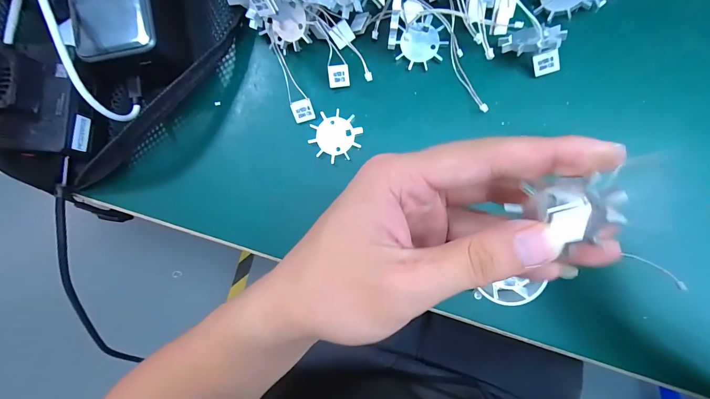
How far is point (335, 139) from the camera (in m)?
0.23
